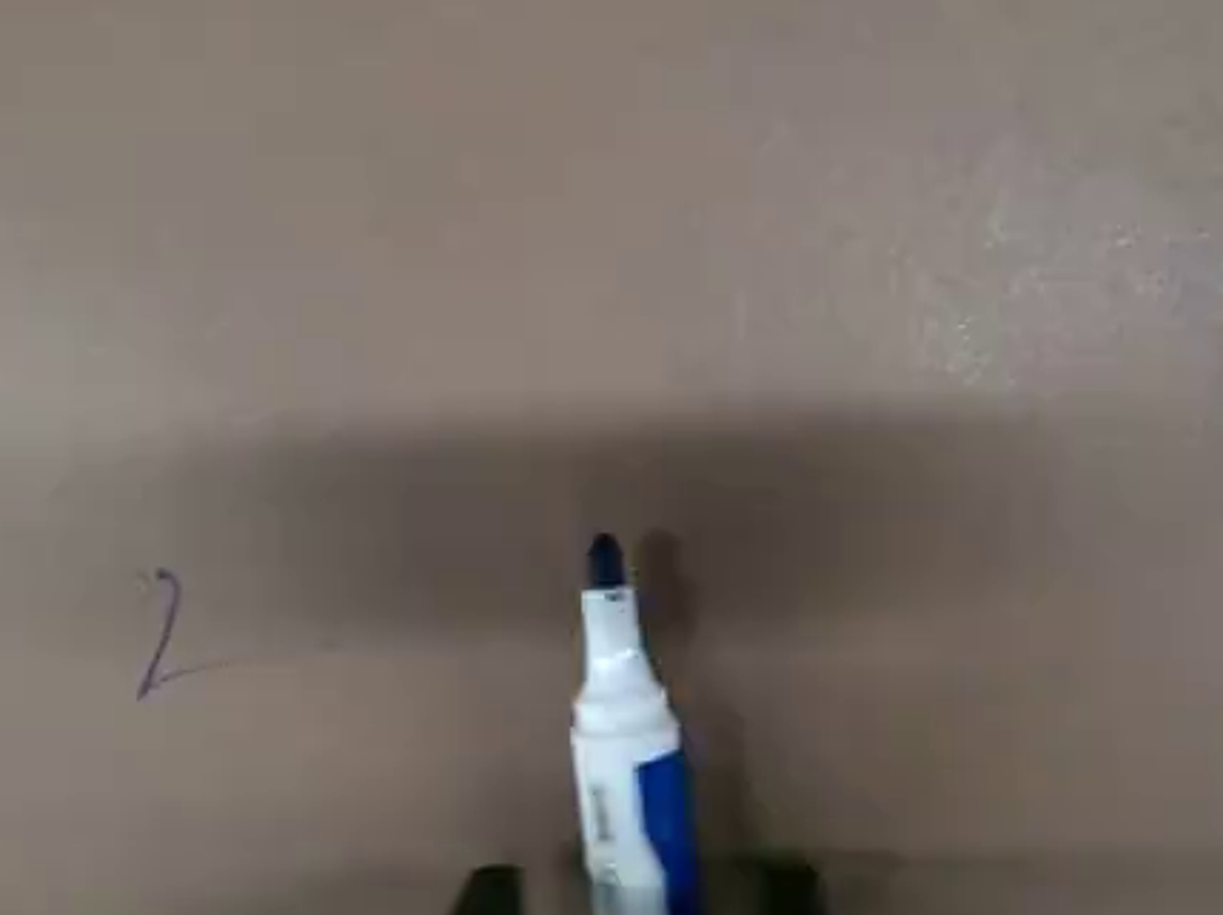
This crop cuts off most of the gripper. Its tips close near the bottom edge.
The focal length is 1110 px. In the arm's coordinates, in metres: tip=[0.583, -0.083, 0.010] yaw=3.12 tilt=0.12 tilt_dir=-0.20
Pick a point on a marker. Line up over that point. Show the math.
Marker: at (634, 765)
Spot straight below the gripper: (650, 913)
Gap right in the image ≈ -0.001 m
Gap up in the image ≈ 0.026 m
Image right, in the arm's axes = (cos(yaw), sin(yaw)) = (cos(3.12), sin(3.12)) = (-1.000, 0.022)
Image up, in the arm's axes = (-sin(yaw), cos(yaw)) = (-0.022, -1.000)
Move = gap right × image right + gap up × image up = -0.001 × (-1.000, 0.022) + 0.026 × (-0.022, -1.000) = (0.000, -0.026) m
Goal = tip + move = (0.583, -0.083) + (0.000, -0.026) = (0.583, -0.109) m
Length of the move = √(0.000² + (-0.026)²) = 0.026 m
Lined up before moving (within 0.02 m)? 0.026 ≥ 0.02, so no
